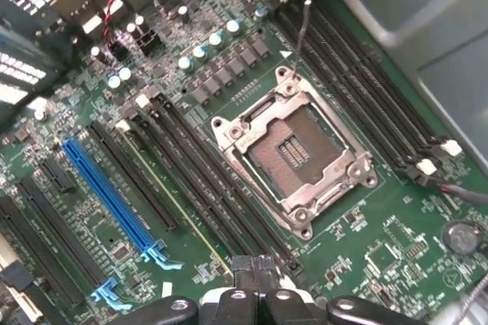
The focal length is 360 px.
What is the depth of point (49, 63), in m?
0.234
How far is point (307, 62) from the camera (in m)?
0.244
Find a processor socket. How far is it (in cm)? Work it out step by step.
Location: (296, 152)
Endpoints: (254, 103), (334, 201)
Apparent span = √((334 - 254)² + (201 - 103)²) = 127 px
True span ≈ 8.3 cm
Distance from the camera = focal length × true span / apparent span = 360 × 8.3 / 127 = 23.5 cm
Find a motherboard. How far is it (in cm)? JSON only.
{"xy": [206, 140], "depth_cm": 24.6}
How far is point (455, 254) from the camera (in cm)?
23.9
